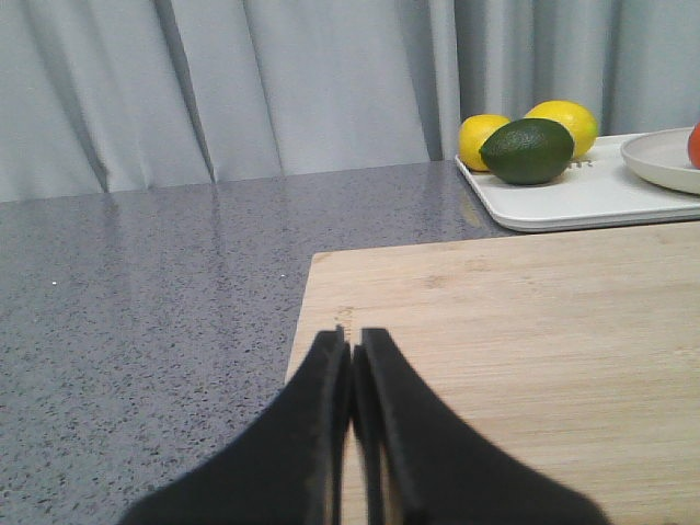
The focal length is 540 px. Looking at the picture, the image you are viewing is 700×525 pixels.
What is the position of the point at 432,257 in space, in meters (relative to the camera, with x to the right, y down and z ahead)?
(0.055, -0.004, 0.362)

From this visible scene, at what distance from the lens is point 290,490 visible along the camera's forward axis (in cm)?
6.2

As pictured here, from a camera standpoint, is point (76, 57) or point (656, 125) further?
point (656, 125)

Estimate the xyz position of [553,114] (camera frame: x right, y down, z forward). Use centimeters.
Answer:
(22.1, -16.1, 58.0)

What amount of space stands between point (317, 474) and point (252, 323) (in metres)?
0.275

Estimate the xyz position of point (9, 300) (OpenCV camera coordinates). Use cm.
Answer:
(-25.7, 2.9, 41.1)

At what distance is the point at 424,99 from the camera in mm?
669

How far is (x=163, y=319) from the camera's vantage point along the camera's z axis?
0.354 meters

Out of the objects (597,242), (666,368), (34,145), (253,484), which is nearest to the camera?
(253,484)

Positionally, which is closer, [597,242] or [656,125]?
[597,242]

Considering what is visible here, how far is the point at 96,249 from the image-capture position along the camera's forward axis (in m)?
0.500

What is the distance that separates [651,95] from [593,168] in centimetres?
19.6

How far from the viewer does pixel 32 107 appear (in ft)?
2.094

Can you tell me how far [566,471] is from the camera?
0.187 meters

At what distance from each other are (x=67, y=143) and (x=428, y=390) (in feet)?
2.272

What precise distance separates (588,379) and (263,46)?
0.531 meters

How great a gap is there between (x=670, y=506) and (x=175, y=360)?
0.240 m

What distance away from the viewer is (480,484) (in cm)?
6.3

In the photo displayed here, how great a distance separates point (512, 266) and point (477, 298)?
0.049 meters

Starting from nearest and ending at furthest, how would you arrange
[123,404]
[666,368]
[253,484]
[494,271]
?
[253,484]
[666,368]
[123,404]
[494,271]

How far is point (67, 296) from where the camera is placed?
1.331 ft

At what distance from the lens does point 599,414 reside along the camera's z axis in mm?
210

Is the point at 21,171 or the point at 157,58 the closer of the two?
the point at 157,58
